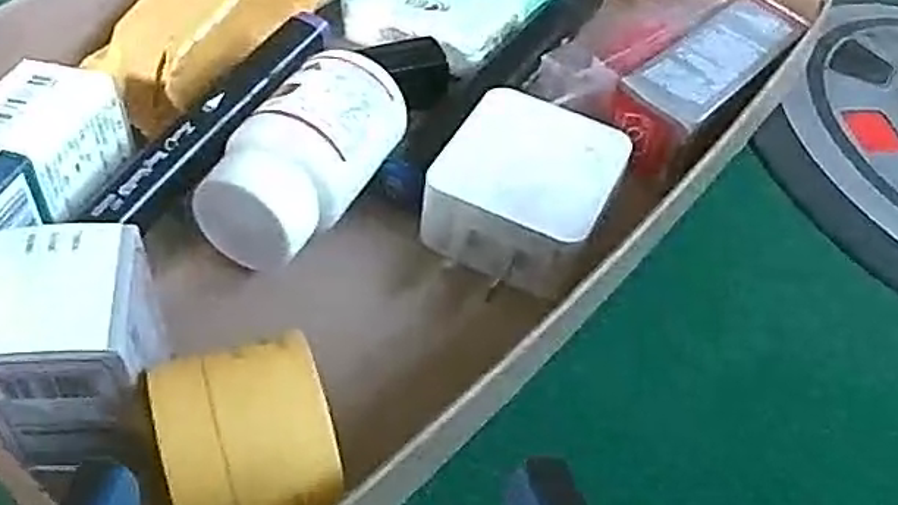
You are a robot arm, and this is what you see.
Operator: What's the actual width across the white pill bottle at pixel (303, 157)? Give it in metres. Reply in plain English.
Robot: The width of the white pill bottle at pixel (303, 157) is 0.033 meters.
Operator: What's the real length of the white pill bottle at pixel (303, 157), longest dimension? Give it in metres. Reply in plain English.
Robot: The longest measurement of the white pill bottle at pixel (303, 157) is around 0.065 meters.
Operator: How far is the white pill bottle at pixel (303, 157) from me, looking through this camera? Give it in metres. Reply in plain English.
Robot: The estimated depth of the white pill bottle at pixel (303, 157) from the camera is 0.218 meters.
